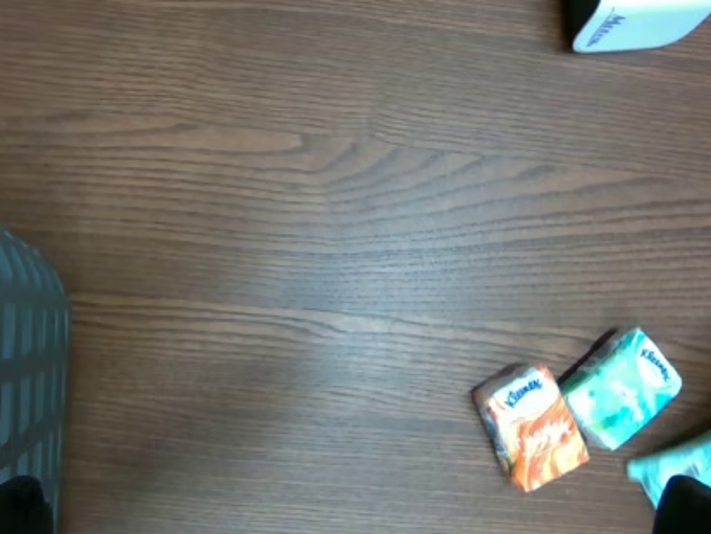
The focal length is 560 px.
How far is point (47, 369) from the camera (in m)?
0.316
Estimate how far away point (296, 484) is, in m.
0.392
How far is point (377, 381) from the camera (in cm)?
39.8
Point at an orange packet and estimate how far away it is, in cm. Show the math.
Location: (532, 429)
Edge pixels: (493, 441), (567, 408)
Apparent size = sqrt((567 - 493)^2 + (441 - 408)^2) = 81 px
Physical size ≈ 5.4 cm
Depth = focal length * physical size / apparent size = 560 * 5.4 / 81 = 37.3 cm
